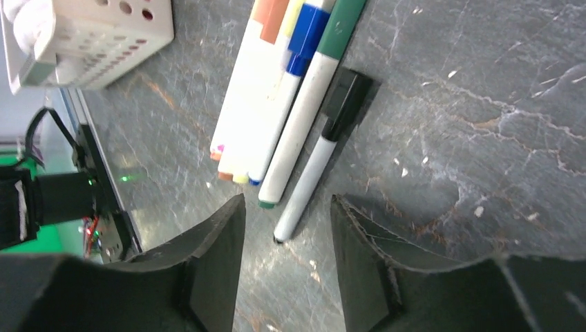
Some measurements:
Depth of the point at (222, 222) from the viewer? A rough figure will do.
104 millimeters

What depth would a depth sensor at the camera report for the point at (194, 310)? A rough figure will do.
69 millimeters

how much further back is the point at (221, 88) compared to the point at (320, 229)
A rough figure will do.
47 millimeters

